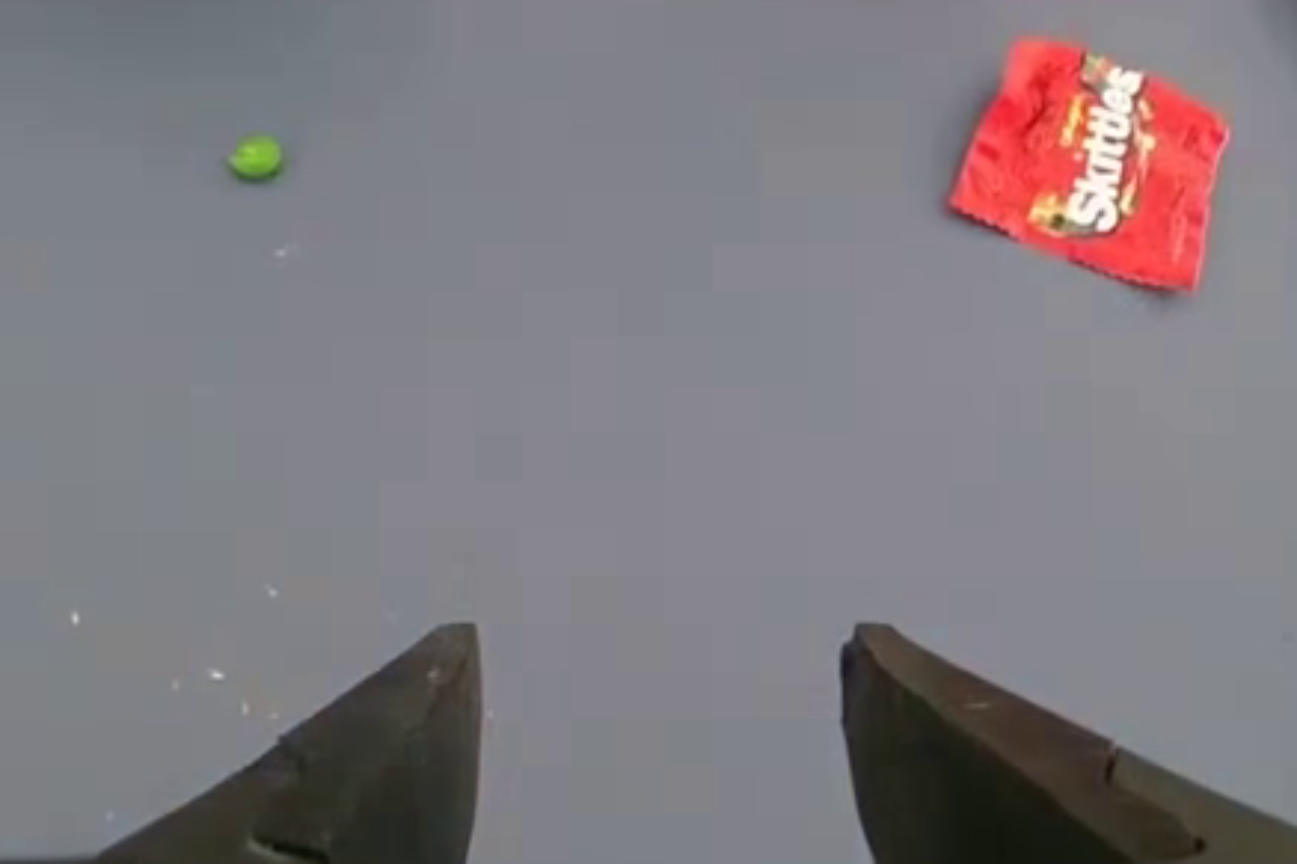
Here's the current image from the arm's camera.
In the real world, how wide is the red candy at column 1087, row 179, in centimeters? 7.3 centimeters
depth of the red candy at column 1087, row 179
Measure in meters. 0.290 meters
